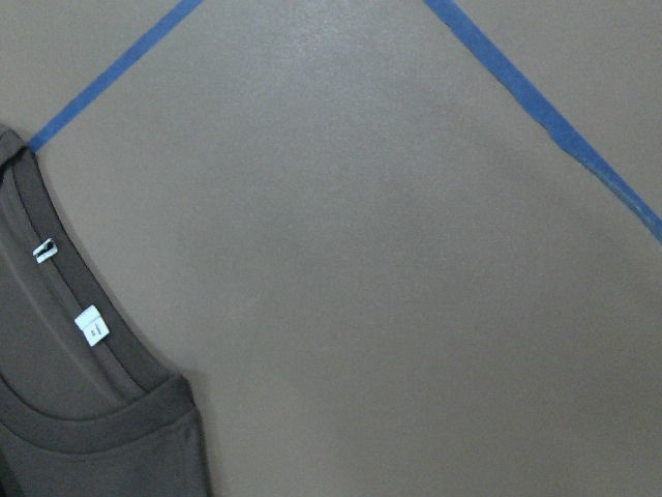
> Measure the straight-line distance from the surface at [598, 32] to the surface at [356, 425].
Measured in 3D, the distance from the surface at [598, 32] to the surface at [356, 425] is 20.9 cm.
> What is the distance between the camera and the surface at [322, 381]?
In this image, the depth of the surface at [322, 381] is roughly 22.5 cm.
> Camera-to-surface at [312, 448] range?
The surface at [312, 448] has a depth from the camera of 22.1 cm.
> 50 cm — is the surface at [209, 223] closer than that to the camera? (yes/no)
Yes
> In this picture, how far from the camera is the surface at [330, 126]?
From where the picture was taken, the surface at [330, 126] is about 24.2 cm away.
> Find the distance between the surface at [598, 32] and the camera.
The surface at [598, 32] lies at roughly 21.5 cm from the camera.
